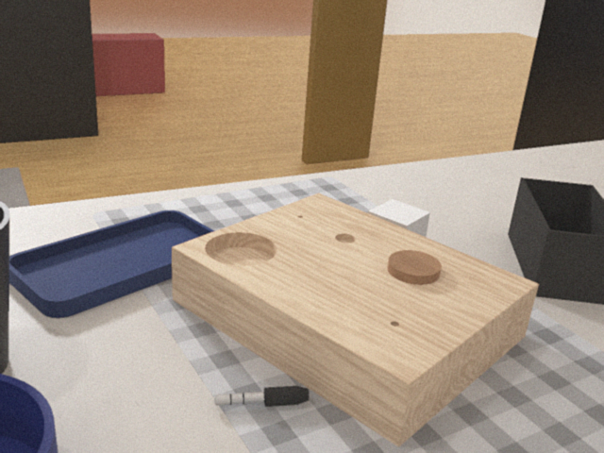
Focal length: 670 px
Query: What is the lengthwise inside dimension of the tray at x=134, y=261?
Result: 153 mm
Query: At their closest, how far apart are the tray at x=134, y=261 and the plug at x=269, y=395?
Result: 137 mm
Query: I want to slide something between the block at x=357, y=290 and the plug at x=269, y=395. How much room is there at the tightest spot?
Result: 8 mm
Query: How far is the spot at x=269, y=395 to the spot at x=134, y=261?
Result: 198 mm
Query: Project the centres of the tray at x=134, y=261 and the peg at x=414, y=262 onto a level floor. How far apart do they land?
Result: 230 mm
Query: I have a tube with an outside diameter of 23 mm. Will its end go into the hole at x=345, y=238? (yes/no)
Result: no
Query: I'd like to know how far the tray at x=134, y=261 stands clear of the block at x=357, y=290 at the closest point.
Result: 23 mm
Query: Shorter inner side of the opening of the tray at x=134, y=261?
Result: 79 mm
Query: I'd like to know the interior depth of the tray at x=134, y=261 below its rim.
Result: 10 mm
